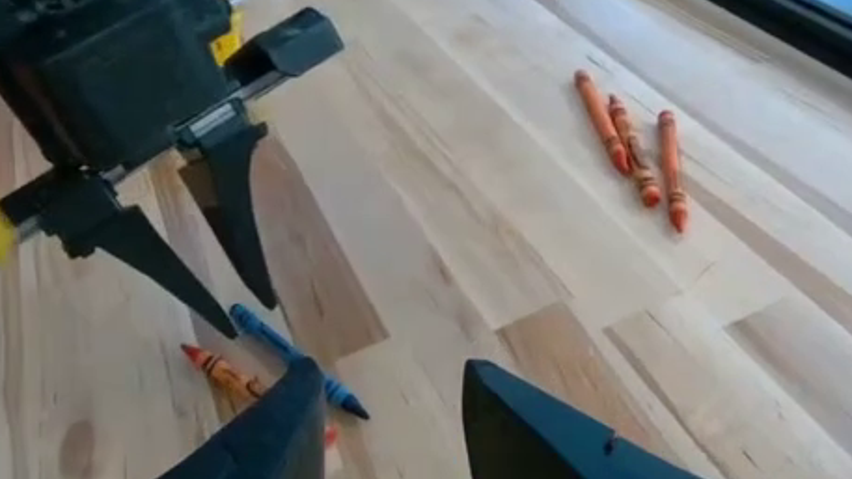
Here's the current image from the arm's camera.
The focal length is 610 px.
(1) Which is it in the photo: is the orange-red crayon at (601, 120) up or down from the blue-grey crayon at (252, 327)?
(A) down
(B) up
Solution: (B) up
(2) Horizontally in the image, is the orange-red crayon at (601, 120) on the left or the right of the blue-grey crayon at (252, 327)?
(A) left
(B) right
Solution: (B) right
